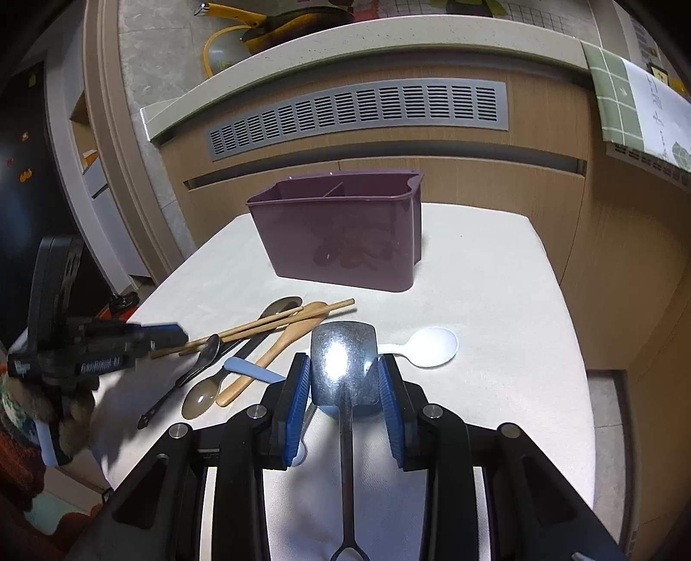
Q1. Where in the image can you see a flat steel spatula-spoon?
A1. (344,365)

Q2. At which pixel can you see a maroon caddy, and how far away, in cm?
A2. (341,242), 25.7 cm

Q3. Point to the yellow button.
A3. No yellow button visible.

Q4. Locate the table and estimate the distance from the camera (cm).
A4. (497,302), 23.4 cm

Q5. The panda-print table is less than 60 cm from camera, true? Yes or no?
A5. Not in this picture.

